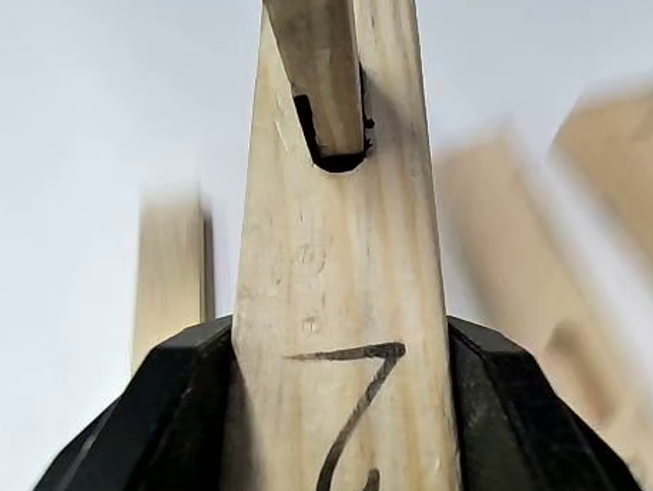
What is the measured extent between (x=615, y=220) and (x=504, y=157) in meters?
0.062

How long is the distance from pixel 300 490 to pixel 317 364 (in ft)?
0.068

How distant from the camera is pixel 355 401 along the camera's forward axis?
7.3 centimetres

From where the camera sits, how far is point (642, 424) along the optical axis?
0.449 ft

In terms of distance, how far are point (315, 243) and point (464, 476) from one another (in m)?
0.051

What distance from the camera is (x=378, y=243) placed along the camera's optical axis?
86 millimetres

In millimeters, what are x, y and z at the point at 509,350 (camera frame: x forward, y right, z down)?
(70, 31, 18)

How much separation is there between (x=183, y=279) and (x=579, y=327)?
0.159m

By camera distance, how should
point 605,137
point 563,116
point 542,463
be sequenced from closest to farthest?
point 542,463 → point 605,137 → point 563,116

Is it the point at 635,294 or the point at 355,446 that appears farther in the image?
the point at 635,294

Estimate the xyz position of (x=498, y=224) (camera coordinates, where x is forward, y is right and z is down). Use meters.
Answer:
(0.184, 0.074, -0.009)

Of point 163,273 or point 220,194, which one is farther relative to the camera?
point 220,194

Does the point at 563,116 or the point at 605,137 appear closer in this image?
the point at 605,137

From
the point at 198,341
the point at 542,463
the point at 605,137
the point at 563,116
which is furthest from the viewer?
the point at 563,116

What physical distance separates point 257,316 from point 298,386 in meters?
0.016

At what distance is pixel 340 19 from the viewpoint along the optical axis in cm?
6.5

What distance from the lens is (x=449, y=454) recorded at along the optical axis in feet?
0.222

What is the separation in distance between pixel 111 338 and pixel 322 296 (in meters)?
0.136

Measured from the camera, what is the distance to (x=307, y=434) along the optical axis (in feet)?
0.233

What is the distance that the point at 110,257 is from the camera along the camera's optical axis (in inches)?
8.14

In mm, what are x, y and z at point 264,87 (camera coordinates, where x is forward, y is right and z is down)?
(110, -15, -37)

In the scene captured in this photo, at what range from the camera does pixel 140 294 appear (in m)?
0.179

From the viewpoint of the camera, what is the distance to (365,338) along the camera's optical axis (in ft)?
0.255
